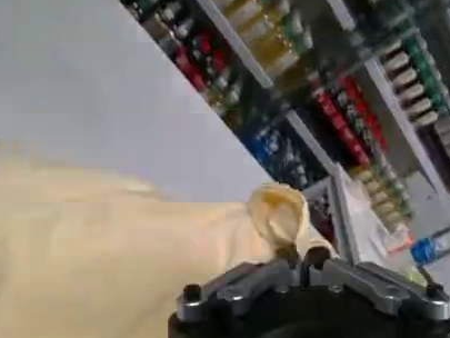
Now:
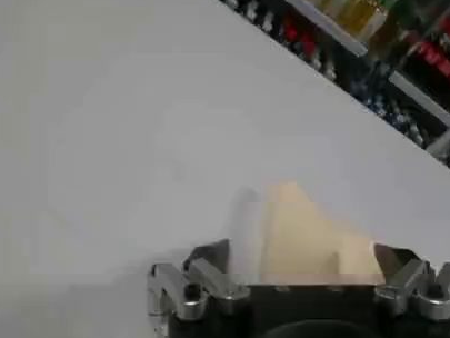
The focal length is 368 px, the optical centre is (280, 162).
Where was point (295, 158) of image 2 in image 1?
[106, 146]
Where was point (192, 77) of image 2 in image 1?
[10, 30]
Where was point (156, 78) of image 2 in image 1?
out of view
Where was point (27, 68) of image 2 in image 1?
out of view
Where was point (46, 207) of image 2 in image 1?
out of view
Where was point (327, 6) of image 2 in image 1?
[244, 31]
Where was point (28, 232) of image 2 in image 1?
out of view
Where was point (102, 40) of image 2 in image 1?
out of view
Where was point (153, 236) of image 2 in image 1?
out of view
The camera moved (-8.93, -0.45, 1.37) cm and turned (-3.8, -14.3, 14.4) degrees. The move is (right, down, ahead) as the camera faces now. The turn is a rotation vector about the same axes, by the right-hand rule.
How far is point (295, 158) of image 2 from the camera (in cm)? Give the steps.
In image 1: (106, 146)
Lens distortion: small
With the camera's turn undone = (106, 146) rotated by (3.8, 14.3, -14.4) degrees = (206, 153)
Shift in x = 206 − 295 = -89 px
Pixels from centre = 206 − 280 = -74 px
Depth = (focal length × move right − pixels from centre × move ahead) / shift = (368 × (-8.93) − (-74) × 1.37) / (-89) = (-3286.24 − (-101.38)) / (-89) = -3184.86 / (-89) = 35.8 cm
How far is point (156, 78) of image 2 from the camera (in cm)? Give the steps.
In image 1: out of view, so can't triangulate
Depth ≈ 29.9 cm
